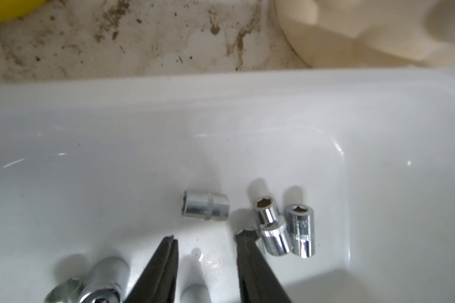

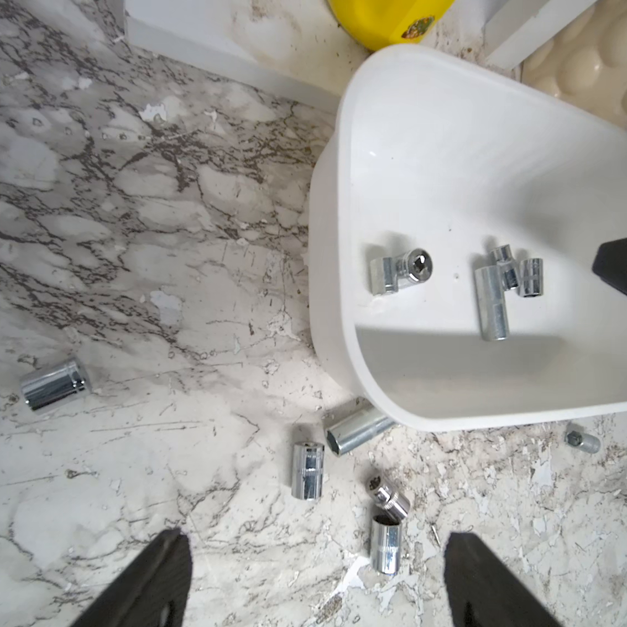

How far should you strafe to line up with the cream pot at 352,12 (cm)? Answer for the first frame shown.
right: 5.4
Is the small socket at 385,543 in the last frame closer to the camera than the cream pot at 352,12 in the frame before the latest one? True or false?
False.
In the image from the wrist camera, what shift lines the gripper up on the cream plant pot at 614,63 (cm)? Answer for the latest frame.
right: 17.6, up: 12.5
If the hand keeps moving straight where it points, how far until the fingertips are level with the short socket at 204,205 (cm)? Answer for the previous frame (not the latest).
2.4
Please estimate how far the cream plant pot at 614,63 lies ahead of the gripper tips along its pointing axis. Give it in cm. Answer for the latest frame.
20.1
